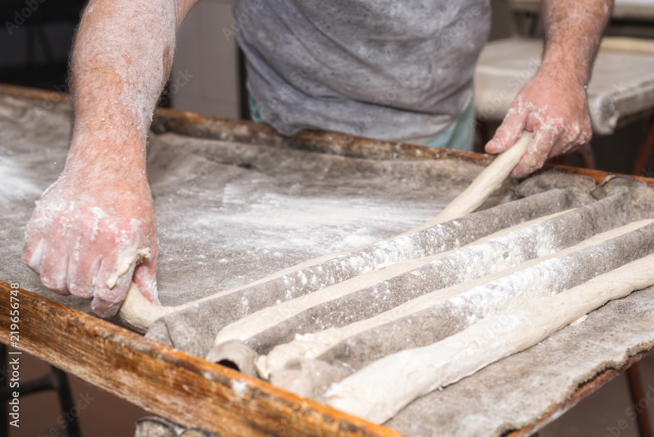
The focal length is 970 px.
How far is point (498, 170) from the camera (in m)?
0.974
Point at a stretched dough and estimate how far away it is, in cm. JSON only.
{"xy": [458, 207], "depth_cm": 93.8}
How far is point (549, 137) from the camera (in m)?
0.983
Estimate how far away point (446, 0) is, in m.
1.162
